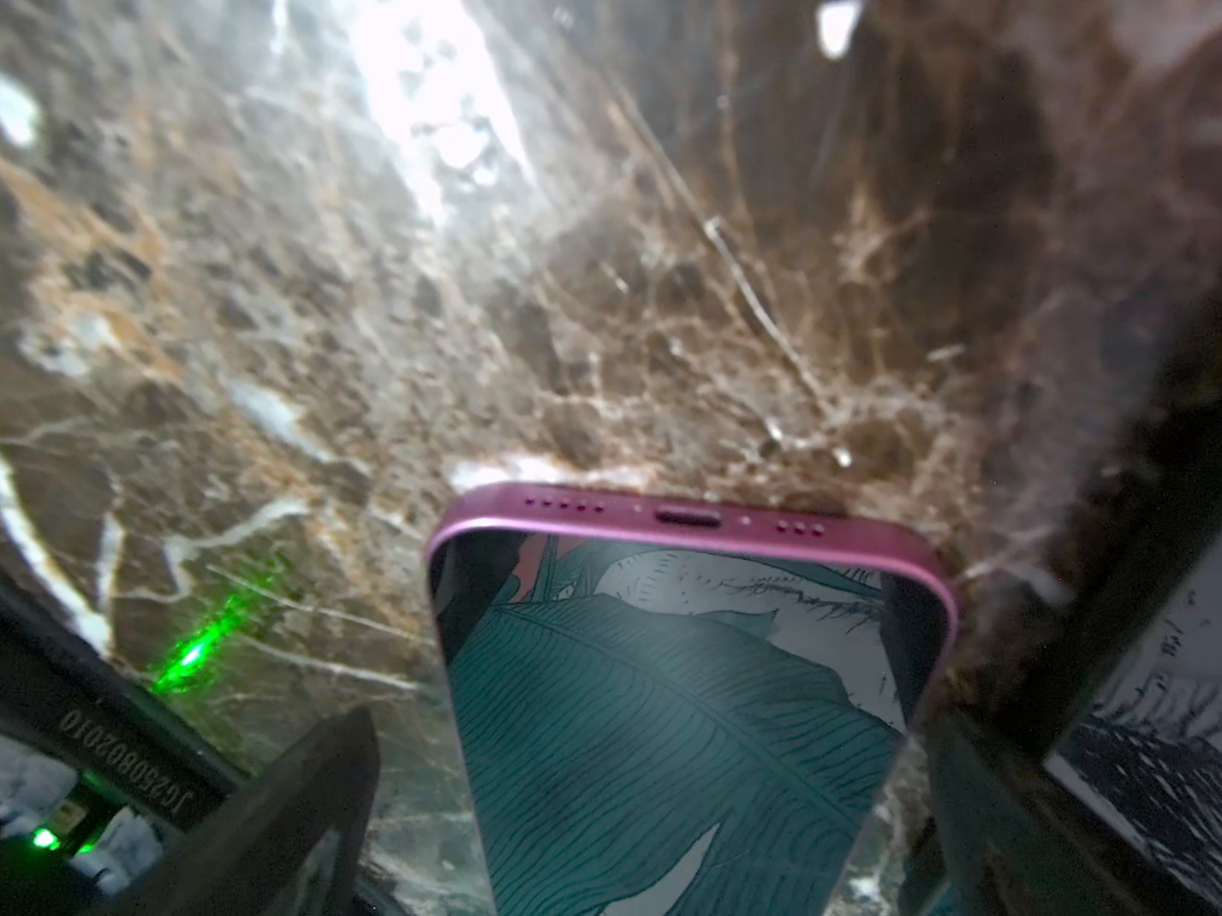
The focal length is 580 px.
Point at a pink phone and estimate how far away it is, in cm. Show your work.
Position in the image: (694, 657)
Endpoints: (452, 699), (916, 699)
Size in pixels = 916 − 452 = 464 px
Real size ≈ 7.8 cm
Distance = focal length × real size ÷ size in pixels = 580 × 7.8 ÷ 464 = 9.8 cm
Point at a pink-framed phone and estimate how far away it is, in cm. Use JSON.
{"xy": [495, 507], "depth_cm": 7.7}
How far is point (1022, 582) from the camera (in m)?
0.078
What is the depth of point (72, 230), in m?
0.066
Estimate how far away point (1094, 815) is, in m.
0.069
